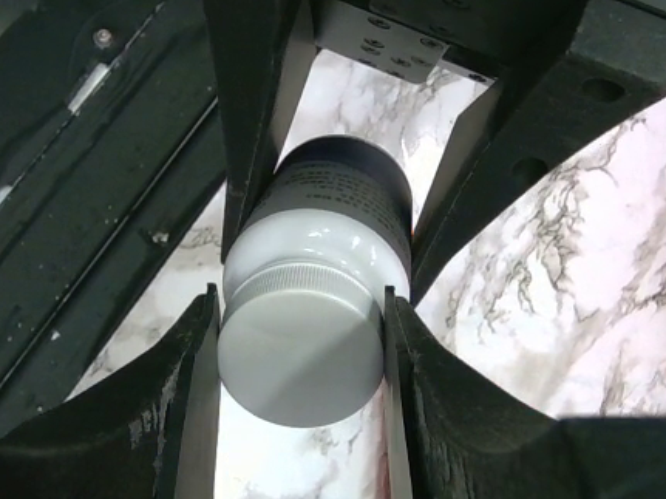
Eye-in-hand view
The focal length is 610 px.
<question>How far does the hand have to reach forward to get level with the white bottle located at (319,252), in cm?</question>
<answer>1.0 cm</answer>
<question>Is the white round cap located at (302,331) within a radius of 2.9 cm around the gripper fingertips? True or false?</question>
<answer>true</answer>
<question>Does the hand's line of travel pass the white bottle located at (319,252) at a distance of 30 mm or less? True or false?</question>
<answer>true</answer>
